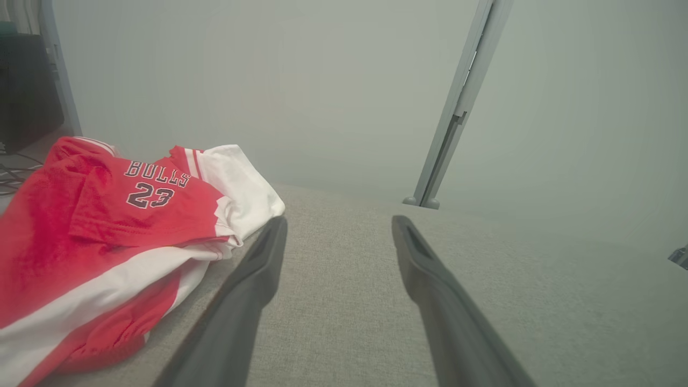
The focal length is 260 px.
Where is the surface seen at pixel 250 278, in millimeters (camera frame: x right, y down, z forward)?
(-25, 27, 75)

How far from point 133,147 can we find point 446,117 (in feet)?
2.79

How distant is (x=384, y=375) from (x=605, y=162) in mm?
911

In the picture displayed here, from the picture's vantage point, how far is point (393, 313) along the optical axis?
0.24 metres

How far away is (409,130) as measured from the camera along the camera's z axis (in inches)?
27.46

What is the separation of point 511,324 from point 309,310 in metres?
0.20

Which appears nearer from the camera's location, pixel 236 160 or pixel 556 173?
pixel 236 160

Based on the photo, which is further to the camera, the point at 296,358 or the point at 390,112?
the point at 390,112

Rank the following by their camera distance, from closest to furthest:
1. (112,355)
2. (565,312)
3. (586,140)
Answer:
(112,355) → (565,312) → (586,140)

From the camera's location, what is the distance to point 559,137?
697 mm

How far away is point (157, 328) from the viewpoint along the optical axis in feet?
0.66

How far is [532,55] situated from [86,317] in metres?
0.86

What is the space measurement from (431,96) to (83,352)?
2.329ft

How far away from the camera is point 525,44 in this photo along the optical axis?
0.60m

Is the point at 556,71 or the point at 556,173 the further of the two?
the point at 556,173

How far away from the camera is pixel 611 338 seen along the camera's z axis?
0.837 ft

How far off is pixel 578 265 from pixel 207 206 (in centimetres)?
50.1

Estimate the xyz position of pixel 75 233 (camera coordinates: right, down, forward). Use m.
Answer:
(-0.223, 0.042, 0.215)

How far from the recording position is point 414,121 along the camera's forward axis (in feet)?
2.25

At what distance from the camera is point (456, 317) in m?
0.06

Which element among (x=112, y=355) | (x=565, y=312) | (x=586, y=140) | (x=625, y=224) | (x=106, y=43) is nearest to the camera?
(x=112, y=355)

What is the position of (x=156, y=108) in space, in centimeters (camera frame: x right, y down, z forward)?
(-47.5, -19.3, 67.8)

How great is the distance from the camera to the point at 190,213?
9.61 inches
